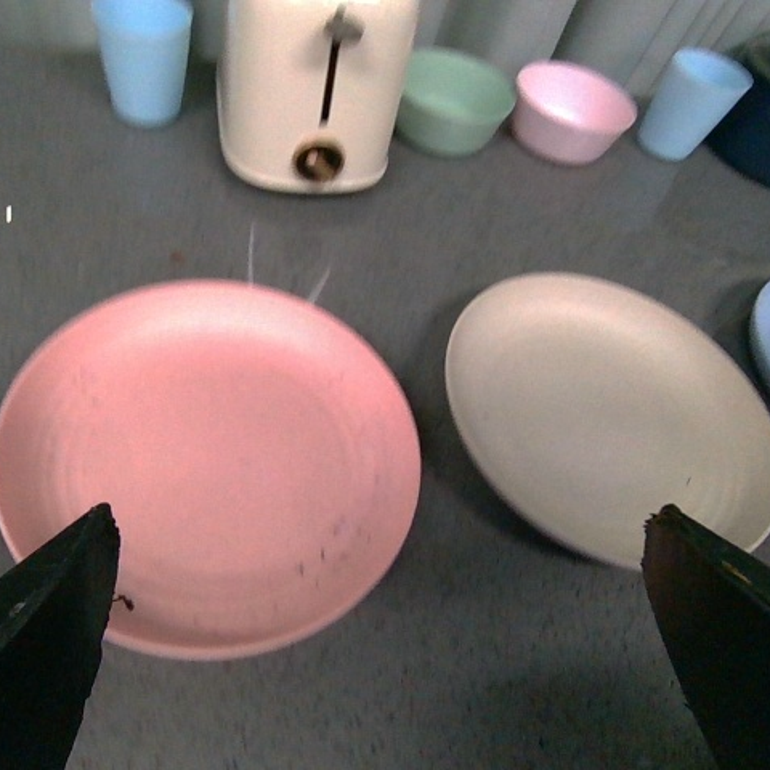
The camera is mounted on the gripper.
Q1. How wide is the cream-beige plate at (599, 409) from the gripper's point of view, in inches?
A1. 8.4 inches

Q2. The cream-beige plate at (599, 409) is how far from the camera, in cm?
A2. Looks like 42.0 centimetres.

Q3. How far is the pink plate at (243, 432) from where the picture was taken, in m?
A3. The pink plate at (243, 432) sits about 0.373 metres away.

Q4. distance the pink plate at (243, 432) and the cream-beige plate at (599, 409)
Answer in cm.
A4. Estimated: 23.3 centimetres.

